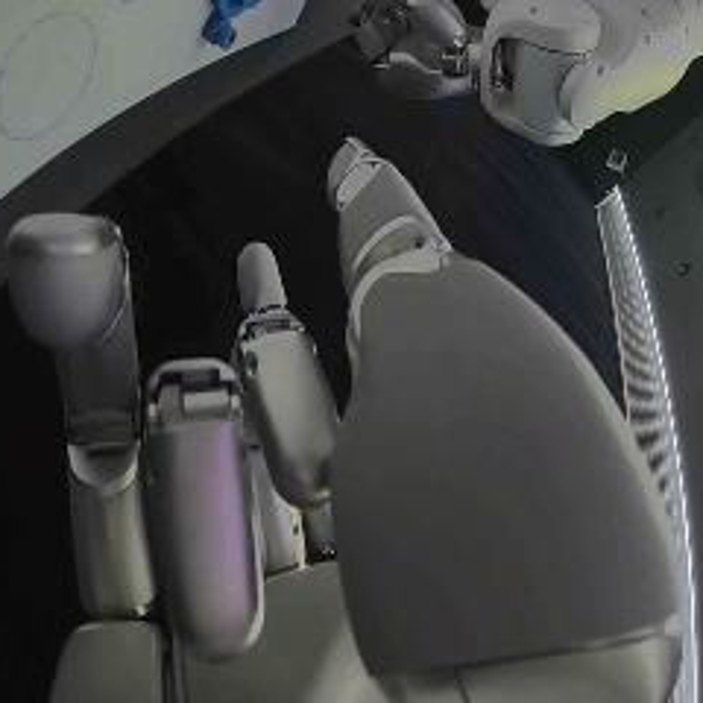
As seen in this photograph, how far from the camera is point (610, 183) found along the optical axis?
6.874 feet

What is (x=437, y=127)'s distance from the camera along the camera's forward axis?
1.405 m

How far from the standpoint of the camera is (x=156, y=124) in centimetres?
29.6

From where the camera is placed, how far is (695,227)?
148.0 cm

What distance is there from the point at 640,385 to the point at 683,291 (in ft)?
1.449

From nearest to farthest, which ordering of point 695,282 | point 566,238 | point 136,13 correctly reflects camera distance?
point 136,13 < point 695,282 < point 566,238

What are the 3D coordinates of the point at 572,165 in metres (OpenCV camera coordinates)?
(1.384, -0.929, 2.127)

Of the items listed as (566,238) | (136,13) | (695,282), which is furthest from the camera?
(566,238)

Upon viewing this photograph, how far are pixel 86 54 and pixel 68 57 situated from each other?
0.48 inches

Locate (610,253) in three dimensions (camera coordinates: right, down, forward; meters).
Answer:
(1.530, -0.454, 1.997)

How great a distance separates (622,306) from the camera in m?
1.764

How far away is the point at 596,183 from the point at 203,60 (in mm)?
2578

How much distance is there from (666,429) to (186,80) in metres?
1.693

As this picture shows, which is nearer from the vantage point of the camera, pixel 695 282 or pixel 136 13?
pixel 136 13

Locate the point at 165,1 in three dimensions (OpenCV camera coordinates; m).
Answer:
(-0.118, -0.171, 0.192)

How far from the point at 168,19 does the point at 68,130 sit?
3.36 inches

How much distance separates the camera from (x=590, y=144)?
2.035 m

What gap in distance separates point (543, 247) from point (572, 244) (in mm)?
370

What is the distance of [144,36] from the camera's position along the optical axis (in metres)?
0.198

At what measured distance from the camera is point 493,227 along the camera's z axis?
1343 millimetres

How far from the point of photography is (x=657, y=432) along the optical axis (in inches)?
49.15
